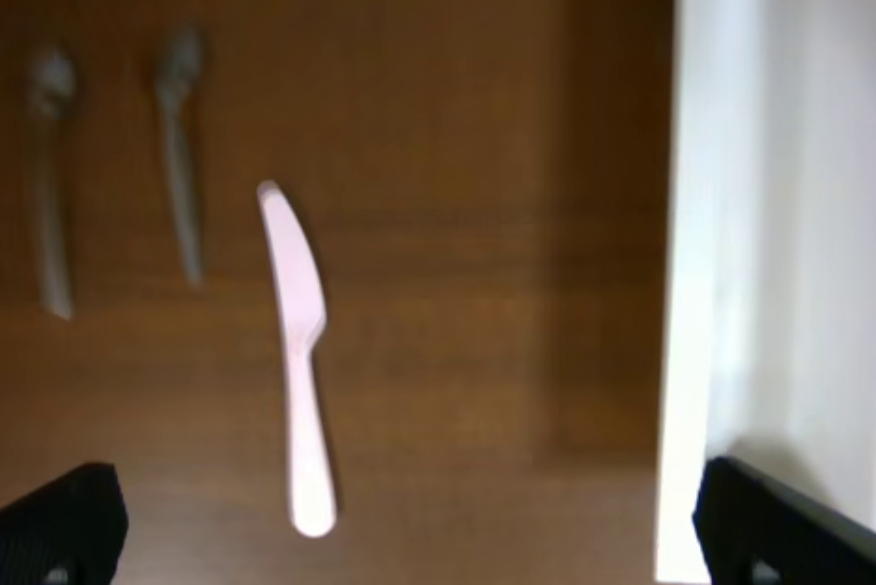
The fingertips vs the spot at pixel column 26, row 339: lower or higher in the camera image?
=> lower
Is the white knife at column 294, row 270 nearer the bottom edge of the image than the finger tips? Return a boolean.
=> false
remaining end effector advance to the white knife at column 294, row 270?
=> 0.208 metres
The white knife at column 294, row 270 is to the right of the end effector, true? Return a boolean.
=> false
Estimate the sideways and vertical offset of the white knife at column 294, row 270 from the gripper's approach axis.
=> 0.060 metres left, then 0.059 metres down
